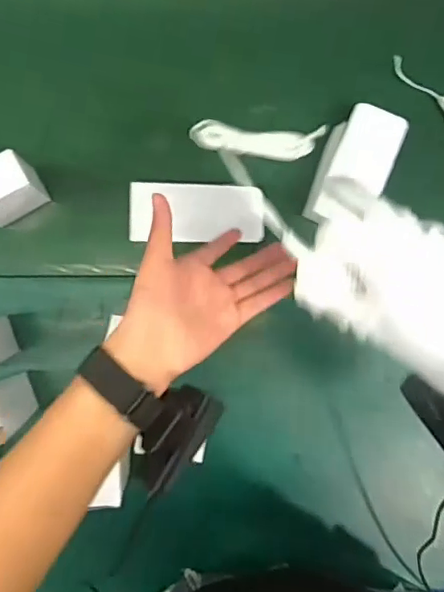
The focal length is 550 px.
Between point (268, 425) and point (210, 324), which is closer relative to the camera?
point (210, 324)

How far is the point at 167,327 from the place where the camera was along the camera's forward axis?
38.4 centimetres

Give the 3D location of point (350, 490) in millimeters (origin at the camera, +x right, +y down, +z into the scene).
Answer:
(148, 218, 656)

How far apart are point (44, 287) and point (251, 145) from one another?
0.339 meters

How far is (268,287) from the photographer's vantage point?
0.433 metres

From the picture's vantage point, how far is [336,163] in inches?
23.66

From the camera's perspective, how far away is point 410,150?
0.660 metres

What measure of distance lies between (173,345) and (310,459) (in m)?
0.366

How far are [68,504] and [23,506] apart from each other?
0.087ft

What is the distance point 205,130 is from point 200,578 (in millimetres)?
432

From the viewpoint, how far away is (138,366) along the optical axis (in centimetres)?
37.6

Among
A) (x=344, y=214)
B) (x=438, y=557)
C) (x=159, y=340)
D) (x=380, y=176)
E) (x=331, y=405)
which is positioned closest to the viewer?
(x=344, y=214)

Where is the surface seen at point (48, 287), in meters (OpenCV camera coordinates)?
(-0.202, -0.012, 0.649)

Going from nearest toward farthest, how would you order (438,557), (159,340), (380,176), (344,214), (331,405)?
(344,214) → (159,340) → (380,176) → (331,405) → (438,557)

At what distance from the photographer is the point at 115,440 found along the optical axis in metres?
0.369

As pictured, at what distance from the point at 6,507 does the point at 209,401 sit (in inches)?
5.43

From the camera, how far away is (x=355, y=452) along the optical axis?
0.666 meters

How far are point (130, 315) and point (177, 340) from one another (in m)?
0.036

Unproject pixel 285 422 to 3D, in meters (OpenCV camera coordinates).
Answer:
(0.081, 0.155, 0.715)

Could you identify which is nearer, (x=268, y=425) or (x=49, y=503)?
(x=49, y=503)

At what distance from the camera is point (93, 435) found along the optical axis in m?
0.363

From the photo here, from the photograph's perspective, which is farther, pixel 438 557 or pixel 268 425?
pixel 438 557

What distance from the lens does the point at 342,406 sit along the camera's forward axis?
669 mm
